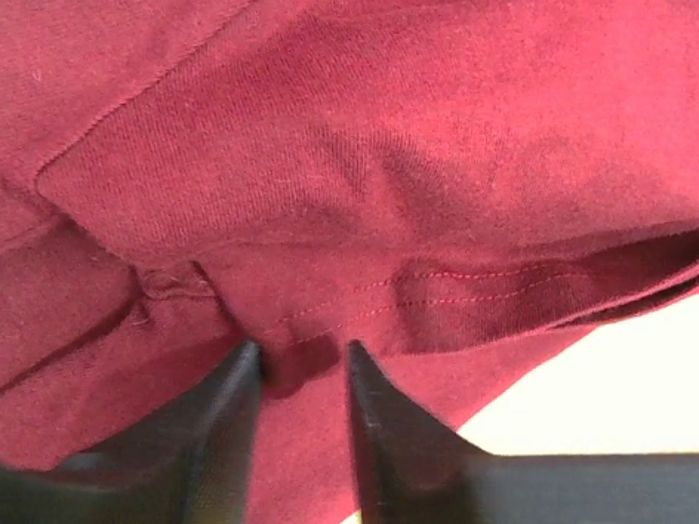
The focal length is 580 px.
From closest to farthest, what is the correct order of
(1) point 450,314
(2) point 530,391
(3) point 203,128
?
1. (3) point 203,128
2. (1) point 450,314
3. (2) point 530,391

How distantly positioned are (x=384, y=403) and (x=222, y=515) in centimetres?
3.2

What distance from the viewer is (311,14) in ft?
0.437

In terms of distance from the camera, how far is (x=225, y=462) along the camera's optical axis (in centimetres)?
9.4

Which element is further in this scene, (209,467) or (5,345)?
(5,345)

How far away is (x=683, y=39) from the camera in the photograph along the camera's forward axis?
140 millimetres

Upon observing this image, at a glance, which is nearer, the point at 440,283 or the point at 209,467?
the point at 209,467

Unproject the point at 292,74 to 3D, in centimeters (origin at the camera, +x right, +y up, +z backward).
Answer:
(-1.1, 3.5, -10.9)

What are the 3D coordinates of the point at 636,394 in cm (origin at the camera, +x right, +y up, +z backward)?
(12.8, -5.9, -26.2)

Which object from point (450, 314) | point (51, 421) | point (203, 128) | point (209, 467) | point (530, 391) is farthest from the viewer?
point (530, 391)

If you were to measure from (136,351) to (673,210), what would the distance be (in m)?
0.133

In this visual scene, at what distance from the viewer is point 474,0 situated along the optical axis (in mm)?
121

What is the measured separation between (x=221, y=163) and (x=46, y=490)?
0.074 metres

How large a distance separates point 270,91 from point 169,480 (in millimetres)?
71

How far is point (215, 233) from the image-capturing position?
0.363ft

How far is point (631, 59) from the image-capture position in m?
0.132

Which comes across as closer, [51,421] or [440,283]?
[51,421]

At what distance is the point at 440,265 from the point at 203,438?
0.093m

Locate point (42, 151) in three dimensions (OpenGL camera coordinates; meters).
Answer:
(-0.059, 0.021, -0.109)

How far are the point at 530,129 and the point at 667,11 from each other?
2.06 inches

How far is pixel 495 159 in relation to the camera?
0.116 meters

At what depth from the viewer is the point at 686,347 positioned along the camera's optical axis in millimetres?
272

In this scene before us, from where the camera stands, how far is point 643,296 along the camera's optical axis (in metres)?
0.155
